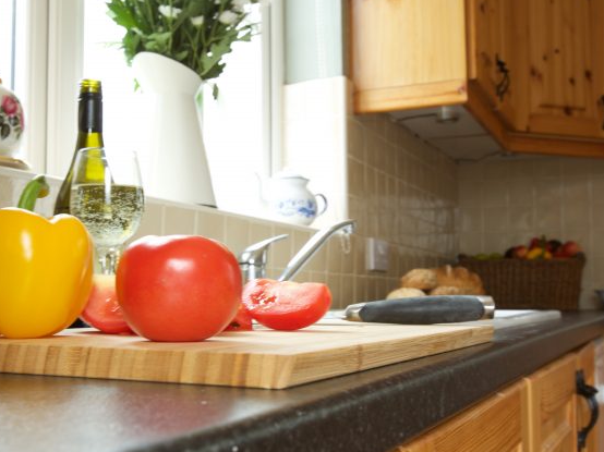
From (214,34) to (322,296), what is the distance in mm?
825

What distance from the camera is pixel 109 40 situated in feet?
5.05

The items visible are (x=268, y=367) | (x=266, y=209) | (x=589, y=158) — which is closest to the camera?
(x=268, y=367)

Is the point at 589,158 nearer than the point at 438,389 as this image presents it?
No

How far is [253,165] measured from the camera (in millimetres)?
2045

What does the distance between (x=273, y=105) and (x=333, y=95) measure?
0.55 feet

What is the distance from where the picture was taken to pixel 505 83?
225 centimetres

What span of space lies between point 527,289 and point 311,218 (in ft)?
3.32

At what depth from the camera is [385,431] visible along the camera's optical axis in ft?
1.49

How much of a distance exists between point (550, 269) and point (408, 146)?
1.90ft

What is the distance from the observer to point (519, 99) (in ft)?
7.81

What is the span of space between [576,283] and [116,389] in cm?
231

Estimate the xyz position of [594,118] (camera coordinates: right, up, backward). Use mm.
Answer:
(903, 333, -2542)

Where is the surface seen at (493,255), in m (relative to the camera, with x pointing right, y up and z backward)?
(0.62, -0.10, -2.65)

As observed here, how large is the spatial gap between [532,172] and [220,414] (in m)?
2.73

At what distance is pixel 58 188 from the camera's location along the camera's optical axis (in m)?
1.13

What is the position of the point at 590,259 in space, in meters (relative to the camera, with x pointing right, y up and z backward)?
(0.99, -0.12, -2.83)

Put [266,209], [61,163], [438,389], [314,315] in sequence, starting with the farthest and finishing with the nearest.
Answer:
[266,209]
[61,163]
[314,315]
[438,389]

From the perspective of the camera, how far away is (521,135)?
2.48 metres

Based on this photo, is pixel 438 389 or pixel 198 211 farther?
pixel 198 211

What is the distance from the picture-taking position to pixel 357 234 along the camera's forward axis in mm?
2067

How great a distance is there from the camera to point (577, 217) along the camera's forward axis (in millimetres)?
2861

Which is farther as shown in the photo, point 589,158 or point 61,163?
point 589,158
